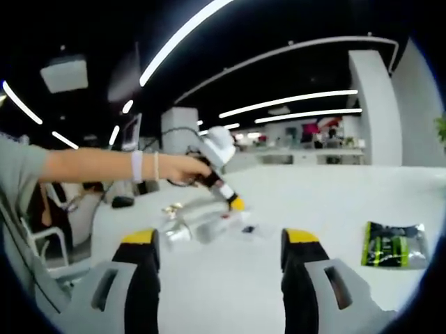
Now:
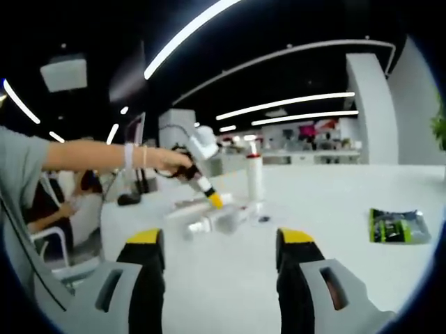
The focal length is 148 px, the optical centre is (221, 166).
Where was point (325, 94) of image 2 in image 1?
[329, 91]
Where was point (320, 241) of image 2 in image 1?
hidden
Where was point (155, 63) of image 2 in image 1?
[155, 62]
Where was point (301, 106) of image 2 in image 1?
[304, 103]
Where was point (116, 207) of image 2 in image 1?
[110, 210]
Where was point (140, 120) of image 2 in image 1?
[136, 121]
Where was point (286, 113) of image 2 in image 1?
[290, 111]
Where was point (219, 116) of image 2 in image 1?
[222, 114]
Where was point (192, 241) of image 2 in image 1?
[176, 249]
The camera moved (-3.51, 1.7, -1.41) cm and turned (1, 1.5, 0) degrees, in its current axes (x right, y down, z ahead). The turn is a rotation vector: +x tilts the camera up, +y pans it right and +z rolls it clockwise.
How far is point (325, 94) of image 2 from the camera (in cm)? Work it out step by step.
In image 1: (329, 91)
Lens distortion: too large to triangulate
Depth ~ 327.8 cm
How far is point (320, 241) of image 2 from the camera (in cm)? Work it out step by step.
In image 1: hidden, so can't triangulate
Depth ~ 17.2 cm
